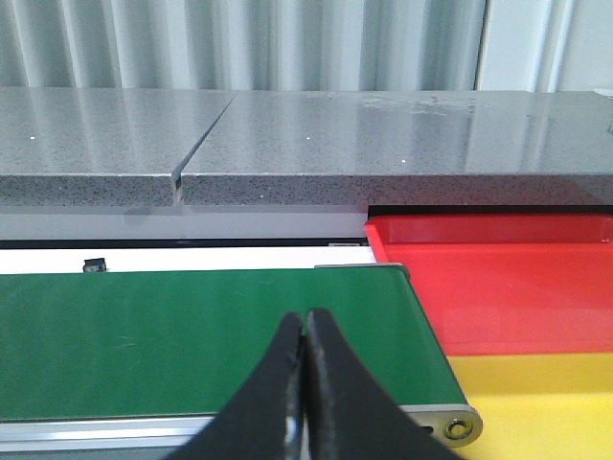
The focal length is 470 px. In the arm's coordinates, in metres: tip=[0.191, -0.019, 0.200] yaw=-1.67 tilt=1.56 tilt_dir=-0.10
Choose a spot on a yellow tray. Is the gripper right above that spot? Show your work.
Yellow tray: at (543, 406)
Spot straight below the gripper: below the image
Offset right in the image: about 0.165 m
Offset up in the image: about 0.173 m
Image right, in the arm's axes = (cos(yaw), sin(yaw)) = (cos(-1.67), sin(-1.67)) = (-0.099, -0.995)
Image up, in the arm's axes = (-sin(yaw), cos(yaw)) = (0.995, -0.099)
Move = offset right * image right + offset up * image up = 0.165 * (-0.099, -0.995) + 0.173 * (0.995, -0.099) = (0.156, -0.181) m
Target = tip + move = (0.191, -0.019) + (0.156, -0.181) = (0.347, -0.200) m
Distance to move = sqrt(0.156^2 + (-0.181)^2) = 0.239 m
Lined up (within 0.02 m)? 0.239 >= 0.02, so no
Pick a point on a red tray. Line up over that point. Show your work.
Red tray: at (505, 283)
Spot straight below the gripper: below the image
Offset right in the image: about 0.200 m
Offset up in the image: about 0.340 m
Image right, in the arm's axes = (cos(yaw), sin(yaw)) = (cos(-1.67), sin(-1.67)) = (-0.099, -0.995)
Image up, in the arm's axes = (-sin(yaw), cos(yaw)) = (0.995, -0.099)
Move = offset right * image right + offset up * image up = 0.200 * (-0.099, -0.995) + 0.340 * (0.995, -0.099) = (0.319, -0.233) m
Target = tip + move = (0.191, -0.019) + (0.319, -0.233) = (0.510, -0.252) m
Distance to move = sqrt(0.319^2 + (-0.233)^2) = 0.395 m
Lined up already (within 0.02 m)? 0.395 >= 0.02, so no
